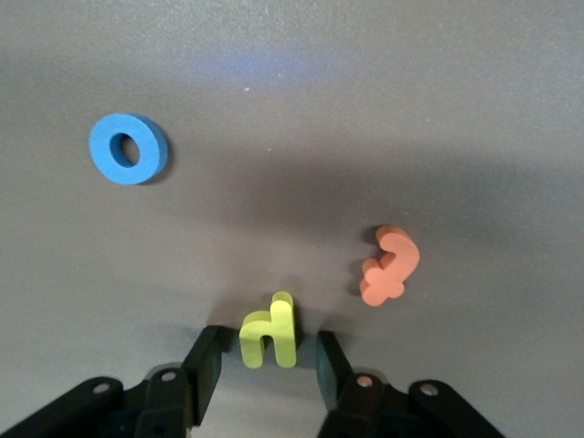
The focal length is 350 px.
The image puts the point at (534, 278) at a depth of 13.6 cm.
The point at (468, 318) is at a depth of 14.4 cm.
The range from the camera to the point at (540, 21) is 10.7 cm.
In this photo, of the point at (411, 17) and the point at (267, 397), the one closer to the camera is the point at (411, 17).
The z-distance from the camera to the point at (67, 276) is 14.9 cm.
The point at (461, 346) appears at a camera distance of 14.9 cm.
